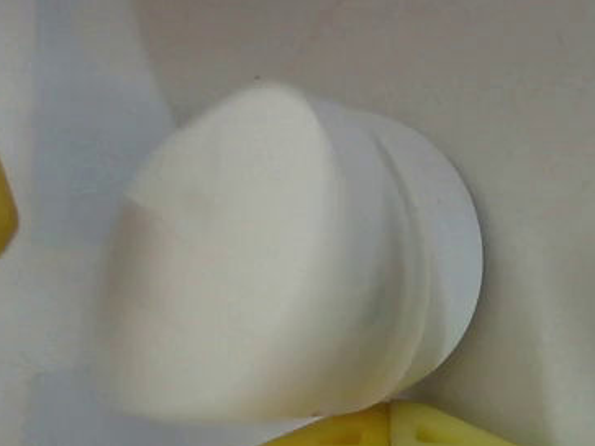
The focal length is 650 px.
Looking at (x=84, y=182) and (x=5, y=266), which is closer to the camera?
(x=84, y=182)

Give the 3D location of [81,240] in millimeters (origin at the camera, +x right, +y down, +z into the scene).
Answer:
(-59, 5, 188)

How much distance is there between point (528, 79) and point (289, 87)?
1.87 inches

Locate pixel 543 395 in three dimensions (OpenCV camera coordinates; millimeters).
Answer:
(31, 22, 77)

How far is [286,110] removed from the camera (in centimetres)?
7.4

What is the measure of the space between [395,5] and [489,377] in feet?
0.178

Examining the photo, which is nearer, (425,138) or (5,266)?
(425,138)

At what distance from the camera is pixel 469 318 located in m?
0.082

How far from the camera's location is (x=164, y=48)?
0.479ft

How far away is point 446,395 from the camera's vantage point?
0.089 metres

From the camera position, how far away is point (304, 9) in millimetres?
109

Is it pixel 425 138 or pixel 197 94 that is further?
pixel 197 94

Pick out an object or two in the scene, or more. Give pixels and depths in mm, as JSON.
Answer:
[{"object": "white charging case", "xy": [279, 258], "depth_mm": 70}]

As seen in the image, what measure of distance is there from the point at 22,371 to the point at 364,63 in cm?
18.7

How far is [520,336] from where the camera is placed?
0.080 meters

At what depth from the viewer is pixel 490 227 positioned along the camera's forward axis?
82 millimetres

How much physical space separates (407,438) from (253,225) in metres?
0.032

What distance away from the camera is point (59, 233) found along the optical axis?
7.91 inches
